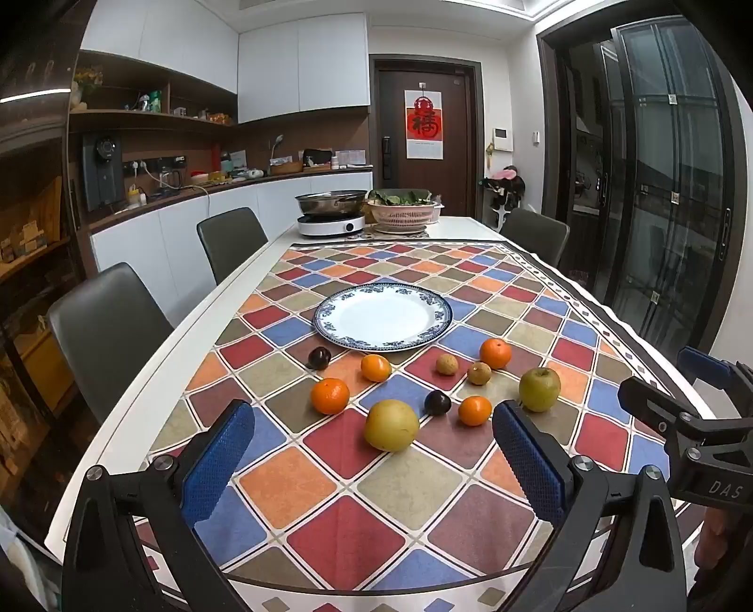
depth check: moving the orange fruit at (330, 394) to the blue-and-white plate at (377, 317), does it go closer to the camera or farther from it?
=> Farther
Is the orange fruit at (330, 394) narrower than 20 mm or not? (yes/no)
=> No
